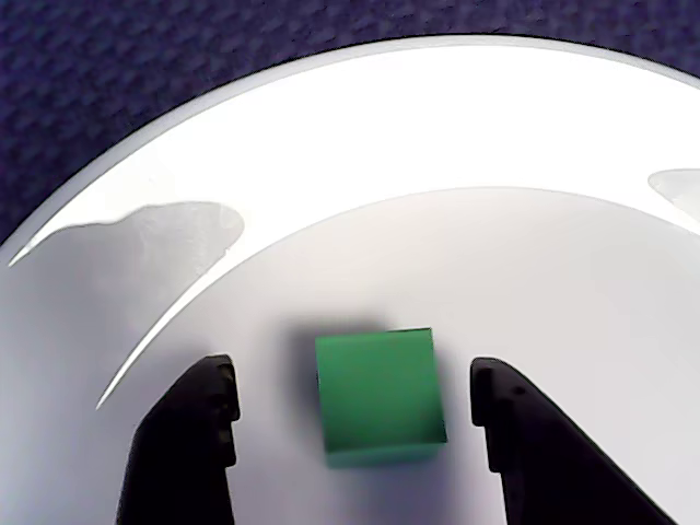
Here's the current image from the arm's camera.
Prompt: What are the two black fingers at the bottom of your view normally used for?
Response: They are used to grip and pick up objects.

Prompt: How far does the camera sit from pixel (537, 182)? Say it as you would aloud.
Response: Thirteen centimetres

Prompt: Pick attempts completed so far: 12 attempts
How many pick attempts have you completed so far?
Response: 12 attempts

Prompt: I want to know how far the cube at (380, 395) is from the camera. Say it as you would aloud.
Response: Ten centimetres

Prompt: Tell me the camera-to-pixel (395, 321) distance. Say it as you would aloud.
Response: Twelve centimetres

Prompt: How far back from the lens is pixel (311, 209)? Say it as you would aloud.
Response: Thirteen centimetres

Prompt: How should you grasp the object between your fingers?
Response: Close evenly on opposite flat sides.

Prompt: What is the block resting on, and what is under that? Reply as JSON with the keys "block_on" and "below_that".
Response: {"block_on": "white plate or dish", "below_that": "dark blue textured surface"}

